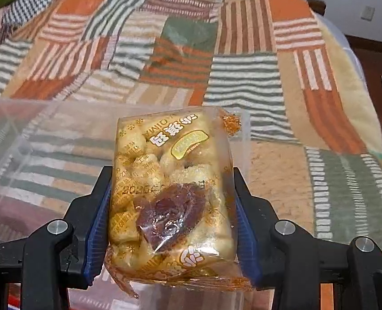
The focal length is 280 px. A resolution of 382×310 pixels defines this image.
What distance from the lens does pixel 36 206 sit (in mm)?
237

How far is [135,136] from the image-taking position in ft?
0.379

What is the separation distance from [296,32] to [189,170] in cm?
51.7

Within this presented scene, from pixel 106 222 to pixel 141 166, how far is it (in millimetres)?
26

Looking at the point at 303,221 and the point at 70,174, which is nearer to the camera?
the point at 303,221

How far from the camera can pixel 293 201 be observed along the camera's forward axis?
0.735 feet

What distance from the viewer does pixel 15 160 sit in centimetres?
28.2

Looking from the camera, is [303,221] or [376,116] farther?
[376,116]

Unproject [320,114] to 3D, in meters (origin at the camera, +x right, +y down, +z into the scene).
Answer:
(0.191, -0.053, 0.374)

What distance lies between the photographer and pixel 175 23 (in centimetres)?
52.2

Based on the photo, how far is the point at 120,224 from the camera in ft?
0.313

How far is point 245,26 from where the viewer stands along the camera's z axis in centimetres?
54.3

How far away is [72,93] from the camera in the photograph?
0.387 meters

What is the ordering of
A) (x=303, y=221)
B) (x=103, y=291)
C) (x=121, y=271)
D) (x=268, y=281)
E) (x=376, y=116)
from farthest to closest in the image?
(x=376, y=116) → (x=303, y=221) → (x=103, y=291) → (x=121, y=271) → (x=268, y=281)

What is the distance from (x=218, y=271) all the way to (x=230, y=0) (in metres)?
0.748

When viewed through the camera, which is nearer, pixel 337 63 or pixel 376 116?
pixel 376 116

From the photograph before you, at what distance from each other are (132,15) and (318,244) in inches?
23.25

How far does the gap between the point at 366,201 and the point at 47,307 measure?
0.808ft

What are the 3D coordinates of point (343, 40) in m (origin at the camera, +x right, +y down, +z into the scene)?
(0.367, -0.251, 0.540)

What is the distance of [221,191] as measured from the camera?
0.100 metres

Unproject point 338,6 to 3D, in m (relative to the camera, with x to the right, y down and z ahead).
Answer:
(0.906, -0.833, 1.305)

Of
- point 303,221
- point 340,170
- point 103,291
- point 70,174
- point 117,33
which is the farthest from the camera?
point 117,33

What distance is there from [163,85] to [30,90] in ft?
0.886
